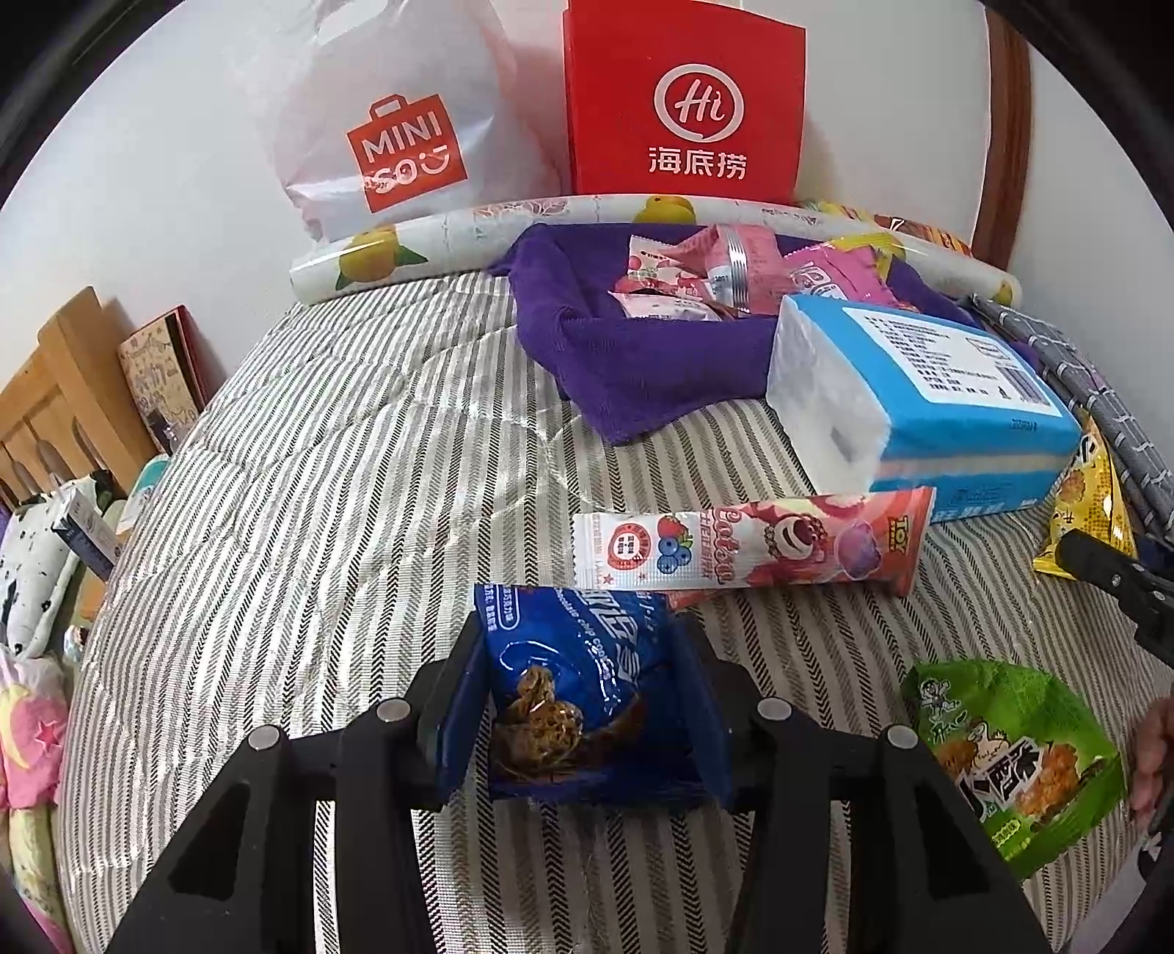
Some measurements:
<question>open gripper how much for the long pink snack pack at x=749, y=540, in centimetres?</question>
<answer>2.5 cm.</answer>
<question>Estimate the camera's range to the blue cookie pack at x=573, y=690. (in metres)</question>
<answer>0.093 m.</answer>
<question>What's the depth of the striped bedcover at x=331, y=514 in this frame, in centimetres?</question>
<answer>16.4 cm.</answer>
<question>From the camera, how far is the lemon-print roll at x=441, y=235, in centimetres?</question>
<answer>30.3 cm.</answer>
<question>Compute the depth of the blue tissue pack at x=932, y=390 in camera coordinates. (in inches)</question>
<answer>4.4 in.</answer>
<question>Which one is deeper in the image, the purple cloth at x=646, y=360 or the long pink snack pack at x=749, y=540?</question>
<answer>The purple cloth.</answer>
